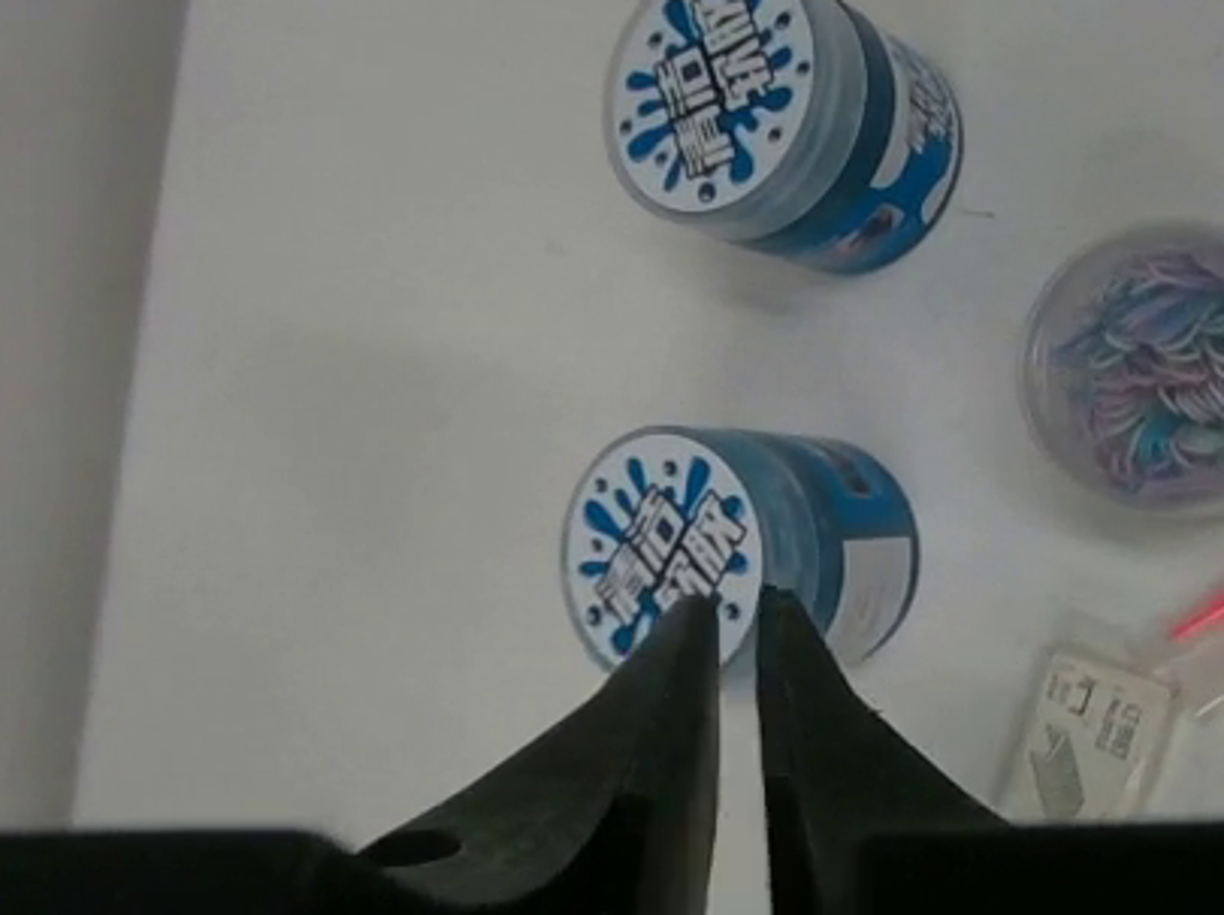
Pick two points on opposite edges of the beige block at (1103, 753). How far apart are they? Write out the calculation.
Real size ~ 3.0 cm
Edges: (1028, 729), (1155, 770)
Size in the image = sqrt((1155 - 1028)**2 + (770 - 729)**2) = 133 px
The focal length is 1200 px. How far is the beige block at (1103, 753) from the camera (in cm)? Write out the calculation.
Depth = focal length * real size / size in the image = 1200 * 3.0 / 133 = 27.1 cm
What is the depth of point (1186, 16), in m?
0.28
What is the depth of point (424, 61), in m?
0.43
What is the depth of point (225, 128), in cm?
50.2
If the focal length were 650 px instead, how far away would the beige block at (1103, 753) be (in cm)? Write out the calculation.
Depth = focal length * real size / size in the image = 650 * 3.0 / 133 = 14.7 cm
